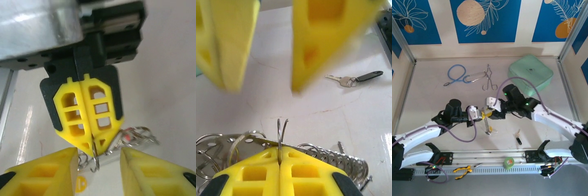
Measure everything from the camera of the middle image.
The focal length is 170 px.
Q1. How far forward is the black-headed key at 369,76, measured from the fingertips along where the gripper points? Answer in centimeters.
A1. 20.5

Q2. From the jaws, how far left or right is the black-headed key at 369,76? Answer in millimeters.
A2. right by 158

